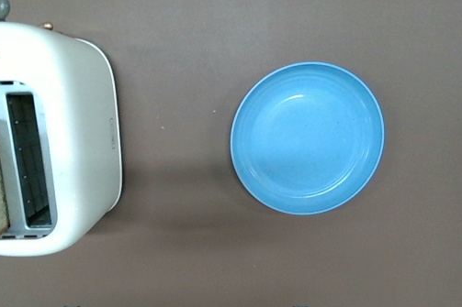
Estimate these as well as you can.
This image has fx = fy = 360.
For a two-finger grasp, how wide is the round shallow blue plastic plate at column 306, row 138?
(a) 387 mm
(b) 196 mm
(b) 196 mm
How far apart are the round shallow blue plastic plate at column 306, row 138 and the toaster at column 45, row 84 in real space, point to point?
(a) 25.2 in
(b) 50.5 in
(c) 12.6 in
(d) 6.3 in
(c) 12.6 in
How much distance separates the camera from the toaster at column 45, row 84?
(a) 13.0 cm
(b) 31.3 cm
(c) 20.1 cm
(b) 31.3 cm
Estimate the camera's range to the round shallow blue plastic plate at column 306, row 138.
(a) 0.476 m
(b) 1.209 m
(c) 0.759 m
(a) 0.476 m
